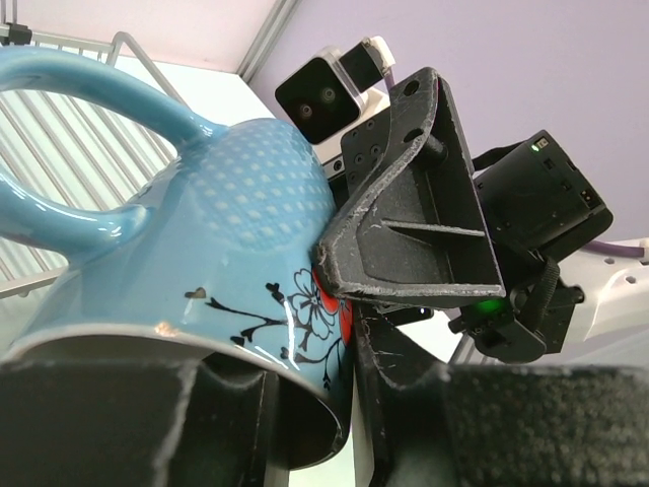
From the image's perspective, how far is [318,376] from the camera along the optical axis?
0.087 meters

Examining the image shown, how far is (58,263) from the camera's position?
0.356 meters

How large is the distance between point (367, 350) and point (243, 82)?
869 millimetres

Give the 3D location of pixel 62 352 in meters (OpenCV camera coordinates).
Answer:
(-0.050, 0.020, 0.074)

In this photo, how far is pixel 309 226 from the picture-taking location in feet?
0.355

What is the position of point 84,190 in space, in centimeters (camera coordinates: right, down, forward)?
(-26.2, -6.1, 42.4)

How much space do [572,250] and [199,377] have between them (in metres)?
0.267

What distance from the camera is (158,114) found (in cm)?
11.1

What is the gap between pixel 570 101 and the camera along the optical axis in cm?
60.4

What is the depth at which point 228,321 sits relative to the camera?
0.075 m

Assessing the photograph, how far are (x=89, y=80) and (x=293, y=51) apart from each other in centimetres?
80.3

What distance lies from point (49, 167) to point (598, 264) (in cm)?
51.1

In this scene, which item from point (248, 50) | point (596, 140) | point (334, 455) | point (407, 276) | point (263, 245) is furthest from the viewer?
point (248, 50)

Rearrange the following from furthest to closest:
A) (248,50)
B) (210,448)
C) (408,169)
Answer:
(248,50), (408,169), (210,448)

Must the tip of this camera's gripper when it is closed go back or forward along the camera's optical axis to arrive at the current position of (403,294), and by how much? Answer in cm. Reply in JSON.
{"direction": "back", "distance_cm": 3.1}

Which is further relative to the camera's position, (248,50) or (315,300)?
(248,50)

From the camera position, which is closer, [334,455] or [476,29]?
[334,455]

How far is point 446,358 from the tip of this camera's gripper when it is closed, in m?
0.554

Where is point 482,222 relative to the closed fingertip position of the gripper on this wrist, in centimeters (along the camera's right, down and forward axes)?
(6.1, -2.7, 0.1)

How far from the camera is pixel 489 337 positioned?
0.864 feet

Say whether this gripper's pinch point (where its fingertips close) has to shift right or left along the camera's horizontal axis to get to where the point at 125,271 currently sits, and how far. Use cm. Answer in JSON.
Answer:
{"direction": "left", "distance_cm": 3.8}

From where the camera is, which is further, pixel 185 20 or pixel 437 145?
pixel 185 20

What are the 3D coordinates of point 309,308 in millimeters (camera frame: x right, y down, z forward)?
(-4, 14, 92)

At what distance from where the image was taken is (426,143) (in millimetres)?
153

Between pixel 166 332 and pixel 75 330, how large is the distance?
17 mm

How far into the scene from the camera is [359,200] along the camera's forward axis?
123 millimetres

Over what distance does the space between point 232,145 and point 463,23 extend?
67.9 cm
